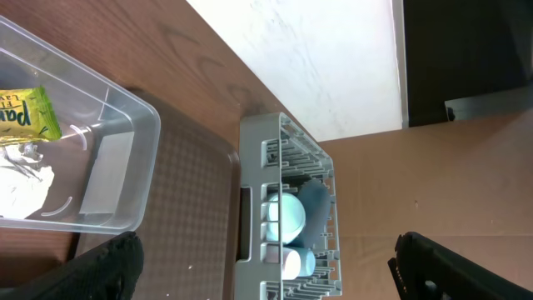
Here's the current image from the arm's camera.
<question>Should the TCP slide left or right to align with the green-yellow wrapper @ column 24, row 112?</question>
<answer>Left.</answer>
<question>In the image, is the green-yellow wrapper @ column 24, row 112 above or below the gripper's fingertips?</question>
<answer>Above.</answer>
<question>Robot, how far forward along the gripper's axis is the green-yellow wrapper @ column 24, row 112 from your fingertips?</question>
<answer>0.148 meters.</answer>
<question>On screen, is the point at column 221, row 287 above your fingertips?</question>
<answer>No.</answer>
